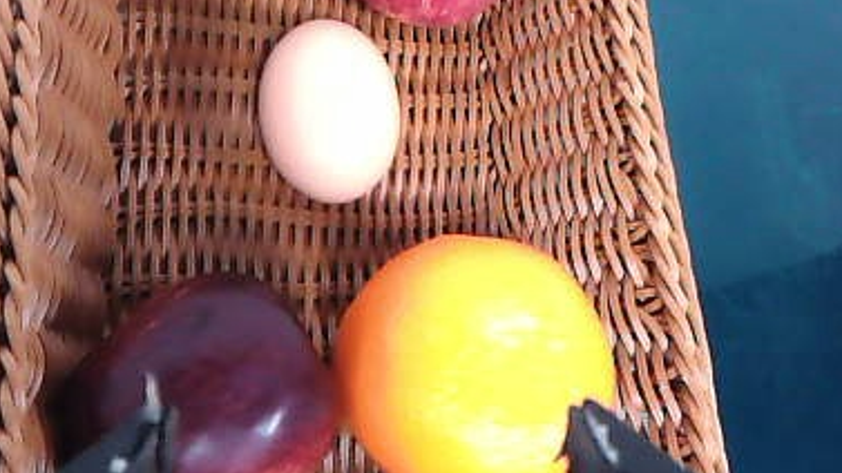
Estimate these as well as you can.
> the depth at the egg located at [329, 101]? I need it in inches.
It's about 11.7 in away.
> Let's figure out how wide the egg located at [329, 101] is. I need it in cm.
That'd be about 4.3 cm.
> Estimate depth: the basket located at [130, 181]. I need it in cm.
Estimated at 31.0 cm.
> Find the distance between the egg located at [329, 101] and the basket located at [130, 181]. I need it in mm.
About 67 mm, straight-line.
